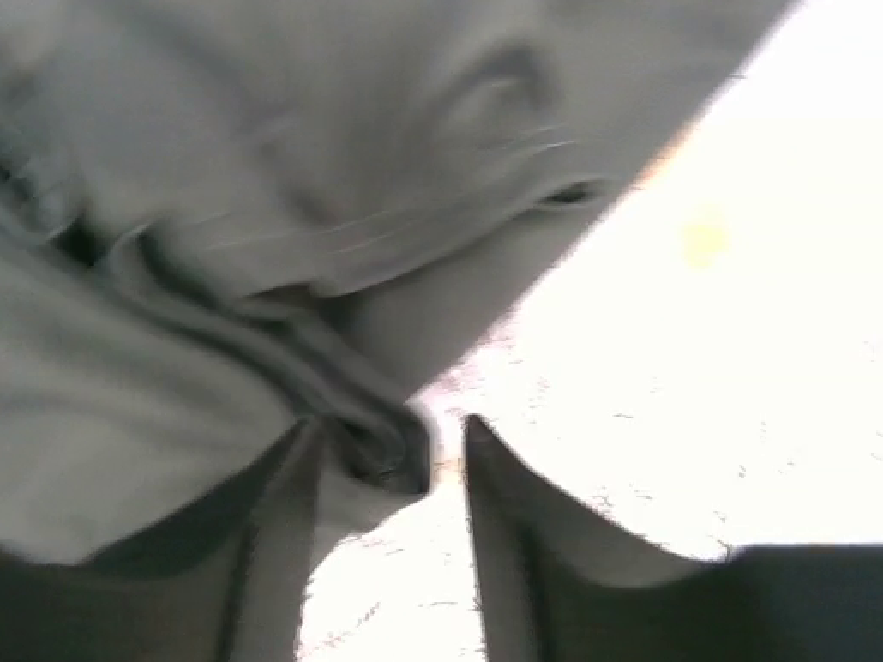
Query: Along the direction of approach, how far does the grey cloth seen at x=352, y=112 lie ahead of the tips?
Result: Something like 81 mm.
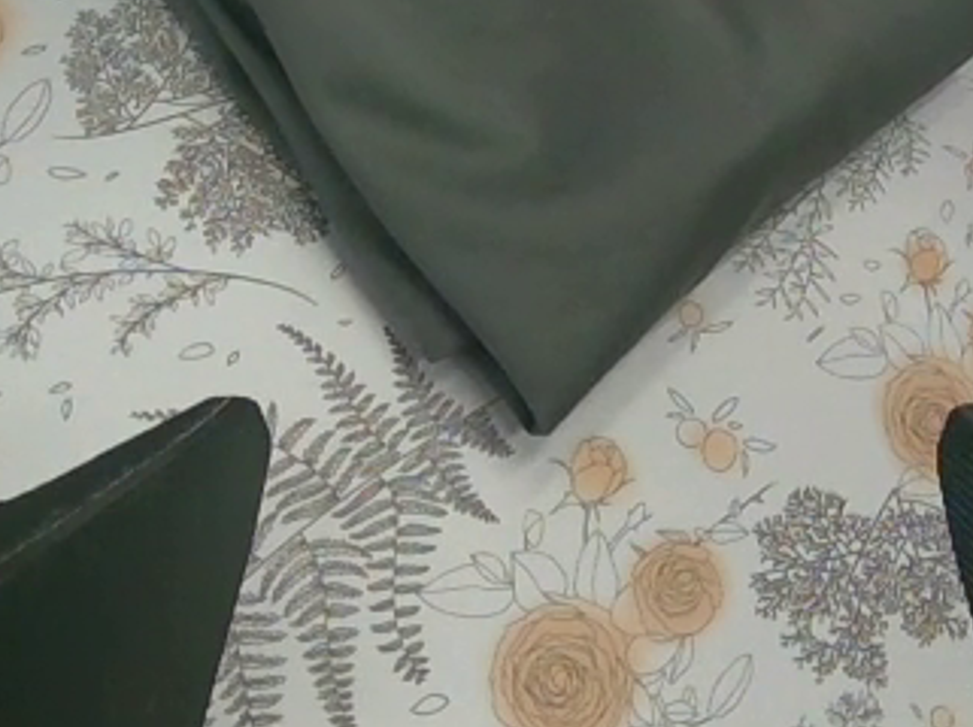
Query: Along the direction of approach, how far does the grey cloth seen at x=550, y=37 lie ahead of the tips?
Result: Something like 189 mm.
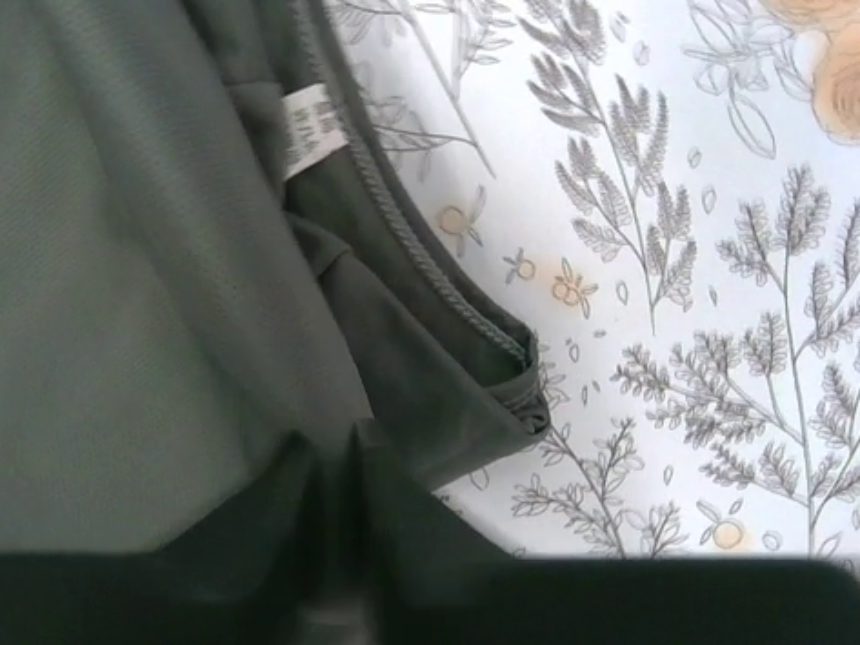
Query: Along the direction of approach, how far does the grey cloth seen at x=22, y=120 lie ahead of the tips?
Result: Something like 79 mm.
